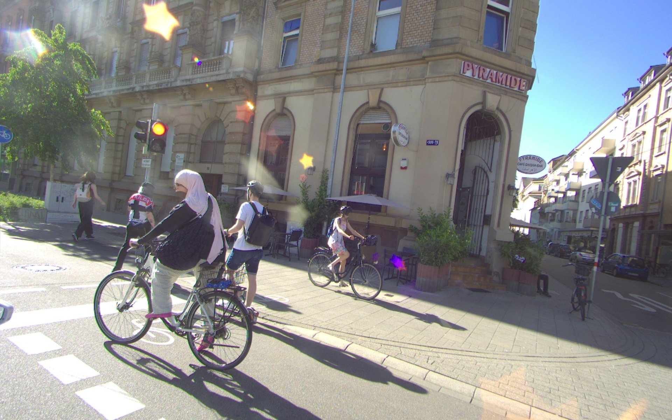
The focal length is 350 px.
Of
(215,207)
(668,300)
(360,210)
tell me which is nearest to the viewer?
(215,207)

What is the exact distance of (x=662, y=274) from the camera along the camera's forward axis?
2393 cm

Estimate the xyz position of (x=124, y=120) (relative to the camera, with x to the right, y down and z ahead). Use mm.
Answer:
(-11975, -5347, 19387)

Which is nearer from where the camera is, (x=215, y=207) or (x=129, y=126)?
(x=215, y=207)

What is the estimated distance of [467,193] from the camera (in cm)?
1175

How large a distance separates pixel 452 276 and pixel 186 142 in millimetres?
12982

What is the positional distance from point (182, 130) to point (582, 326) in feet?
54.0

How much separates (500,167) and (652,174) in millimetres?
26425

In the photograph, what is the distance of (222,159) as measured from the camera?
49.9 feet

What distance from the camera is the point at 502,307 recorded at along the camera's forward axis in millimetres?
7707

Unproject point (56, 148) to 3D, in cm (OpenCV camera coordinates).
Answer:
(-1060, -256, 1302)

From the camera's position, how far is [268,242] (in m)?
4.83

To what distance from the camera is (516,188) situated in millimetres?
10201

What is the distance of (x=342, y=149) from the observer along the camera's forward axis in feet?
38.1

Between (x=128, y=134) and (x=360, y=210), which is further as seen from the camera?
(x=128, y=134)

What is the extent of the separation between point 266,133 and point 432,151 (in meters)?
6.89

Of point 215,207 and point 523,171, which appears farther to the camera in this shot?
point 523,171

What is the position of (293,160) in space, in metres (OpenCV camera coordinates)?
(-1.64, -2.09, 12.73)

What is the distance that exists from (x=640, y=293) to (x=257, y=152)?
1696 centimetres

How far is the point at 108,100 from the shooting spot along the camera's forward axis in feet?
63.8

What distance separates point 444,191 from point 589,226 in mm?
36945

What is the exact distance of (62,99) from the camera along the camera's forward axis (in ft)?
45.0

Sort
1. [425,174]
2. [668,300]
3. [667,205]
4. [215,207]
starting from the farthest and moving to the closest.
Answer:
[667,205], [668,300], [425,174], [215,207]
